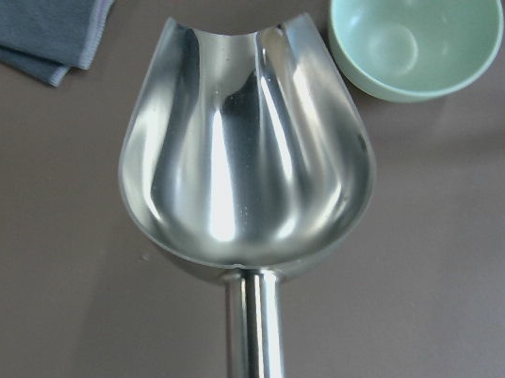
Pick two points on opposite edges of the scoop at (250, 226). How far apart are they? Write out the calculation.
Physical span ~ 7.5 cm
Opposite edges: (121, 185), (329, 251)
Apparent span = sqrt((329 - 121)**2 + (251 - 185)**2) = 218 px
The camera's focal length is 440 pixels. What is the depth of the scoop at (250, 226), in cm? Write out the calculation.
Depth = focal length * physical span / apparent span = 440 * 7.5 / 218 = 15.1 cm
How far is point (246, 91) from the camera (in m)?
0.168
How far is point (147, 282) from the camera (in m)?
0.354
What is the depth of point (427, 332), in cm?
35.4
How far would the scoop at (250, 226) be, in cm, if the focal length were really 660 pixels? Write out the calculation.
Depth = focal length * physical span / apparent span = 660 * 7.5 / 218 = 22.7 cm
